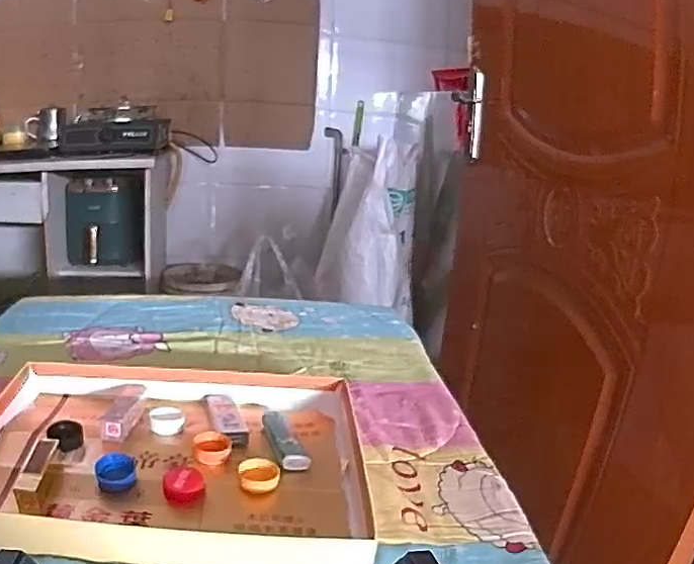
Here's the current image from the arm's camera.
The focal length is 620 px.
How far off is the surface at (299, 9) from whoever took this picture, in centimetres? 218.9 cm.
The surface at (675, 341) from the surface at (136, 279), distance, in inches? 65.4 in.
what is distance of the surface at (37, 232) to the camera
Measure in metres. 1.998 m.
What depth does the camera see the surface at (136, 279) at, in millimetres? 1922 mm.
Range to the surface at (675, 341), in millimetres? 626 mm.
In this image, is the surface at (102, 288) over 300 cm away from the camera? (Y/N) N.
